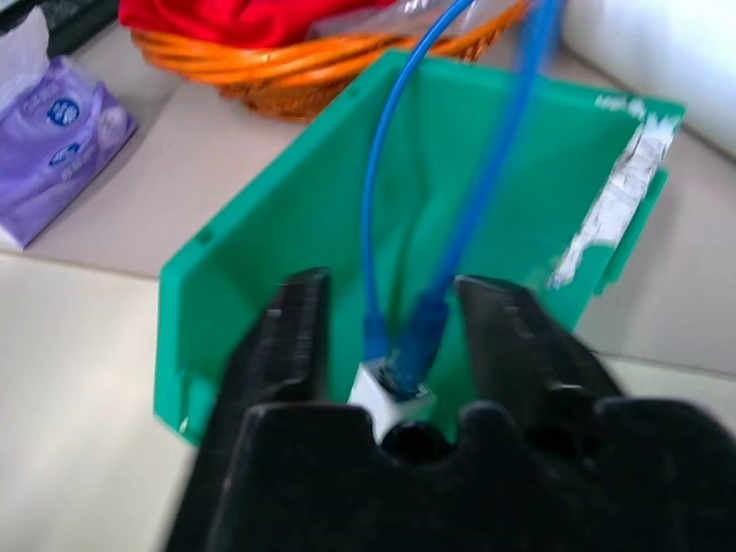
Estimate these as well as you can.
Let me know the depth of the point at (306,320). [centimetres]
7.7 centimeters
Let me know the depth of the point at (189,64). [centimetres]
26.5 centimeters
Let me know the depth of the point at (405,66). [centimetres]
17.4 centimeters
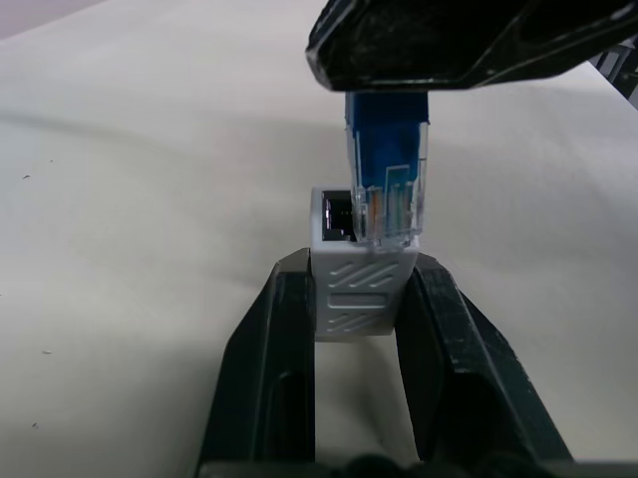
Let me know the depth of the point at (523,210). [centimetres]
15.1 centimeters
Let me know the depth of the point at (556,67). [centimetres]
6.1 centimeters
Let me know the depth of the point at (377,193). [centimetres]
6.9 centimeters
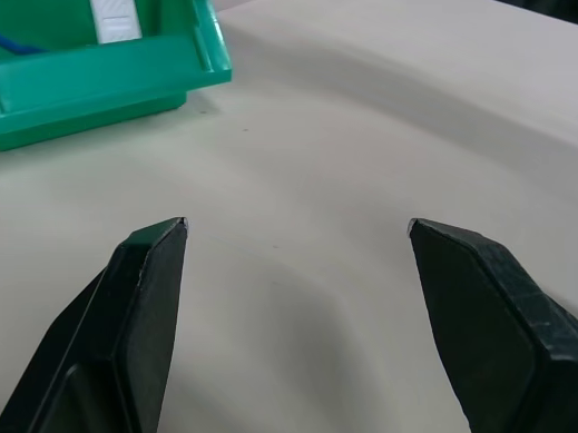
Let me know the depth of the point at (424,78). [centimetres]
30.9 centimeters
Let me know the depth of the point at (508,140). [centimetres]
26.6 centimeters
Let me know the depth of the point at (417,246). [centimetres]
10.7 centimeters
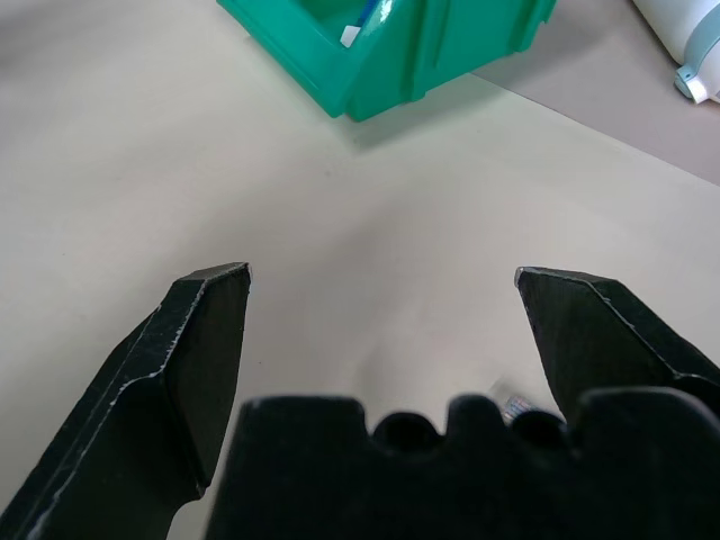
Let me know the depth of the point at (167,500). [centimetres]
6.1 centimeters
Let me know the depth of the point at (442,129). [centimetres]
24.6 centimeters
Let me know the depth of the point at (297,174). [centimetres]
22.7 centimeters
